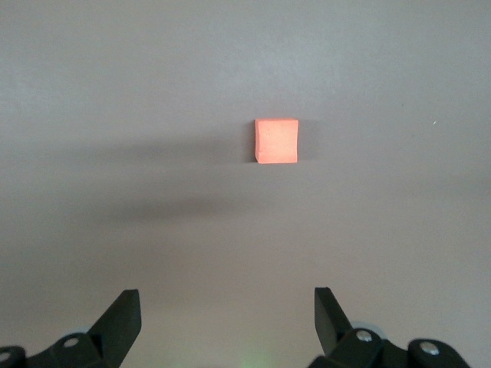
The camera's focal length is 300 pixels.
fingertip distance (the orange block at column 276, row 139) ... 312mm
